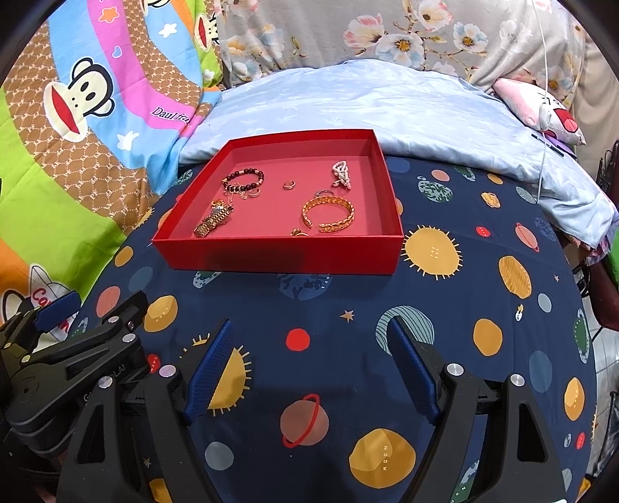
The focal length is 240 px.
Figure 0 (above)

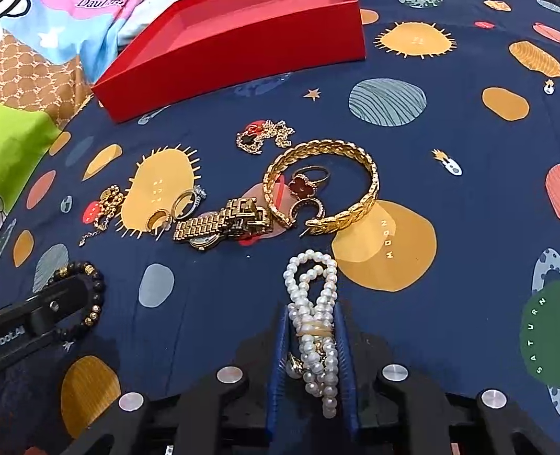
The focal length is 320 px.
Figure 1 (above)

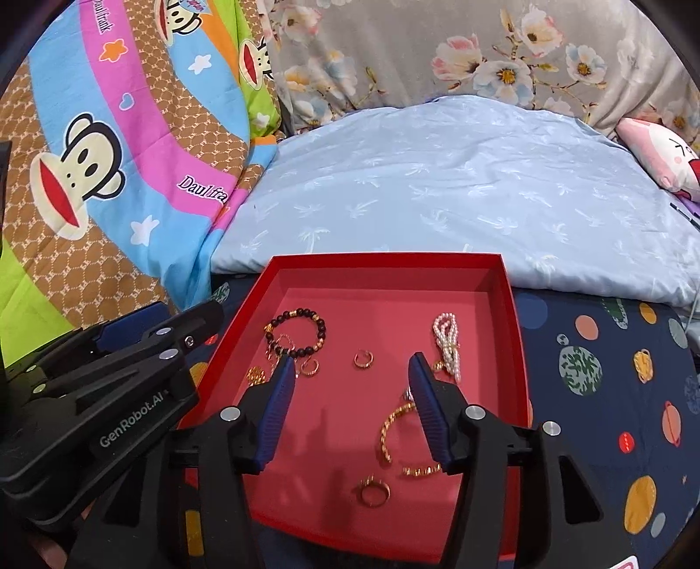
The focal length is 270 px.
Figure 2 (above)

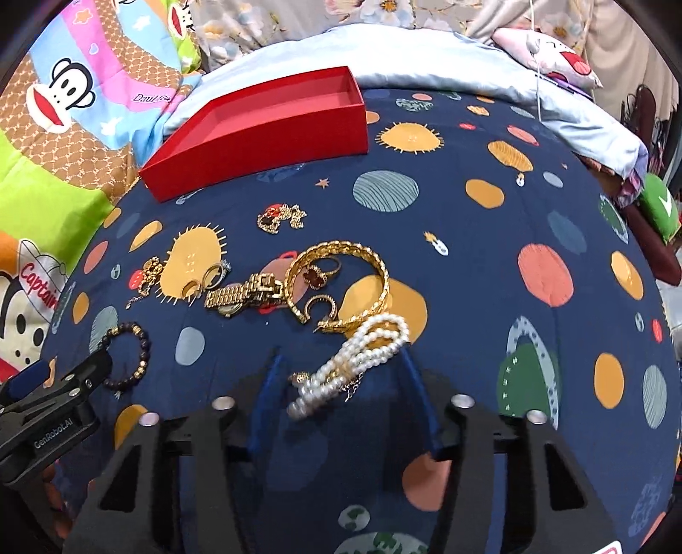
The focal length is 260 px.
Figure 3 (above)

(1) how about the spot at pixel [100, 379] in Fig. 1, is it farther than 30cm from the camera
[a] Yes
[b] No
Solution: [b]
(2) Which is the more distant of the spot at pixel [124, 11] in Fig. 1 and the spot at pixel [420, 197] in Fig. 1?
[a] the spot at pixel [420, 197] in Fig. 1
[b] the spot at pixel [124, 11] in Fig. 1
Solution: [b]
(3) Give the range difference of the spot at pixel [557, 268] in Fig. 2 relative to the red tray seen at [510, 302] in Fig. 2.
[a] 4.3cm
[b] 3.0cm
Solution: [b]
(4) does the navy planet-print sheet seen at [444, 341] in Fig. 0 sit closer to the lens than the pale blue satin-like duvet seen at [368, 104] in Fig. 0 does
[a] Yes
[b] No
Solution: [a]
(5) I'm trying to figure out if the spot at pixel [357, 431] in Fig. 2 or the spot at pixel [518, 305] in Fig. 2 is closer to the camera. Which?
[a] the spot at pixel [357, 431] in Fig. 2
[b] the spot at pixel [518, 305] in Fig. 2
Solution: [a]
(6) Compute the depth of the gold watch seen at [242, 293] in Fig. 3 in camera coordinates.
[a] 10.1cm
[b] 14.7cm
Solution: [b]
